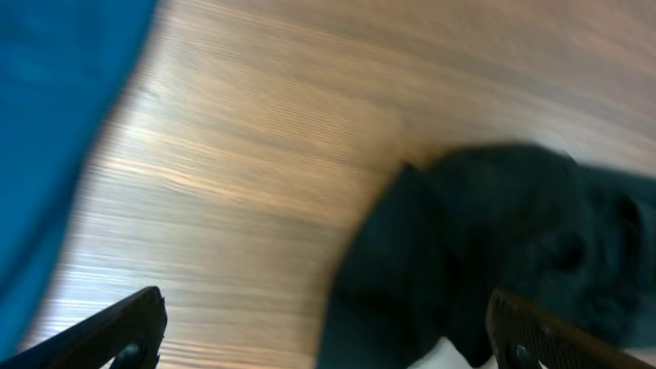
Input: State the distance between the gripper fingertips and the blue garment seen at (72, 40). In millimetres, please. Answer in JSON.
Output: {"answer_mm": 223}
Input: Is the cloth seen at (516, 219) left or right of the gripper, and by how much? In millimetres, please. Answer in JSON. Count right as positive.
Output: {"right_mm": 162}
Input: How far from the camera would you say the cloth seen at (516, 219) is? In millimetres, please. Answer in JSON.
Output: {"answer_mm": 285}
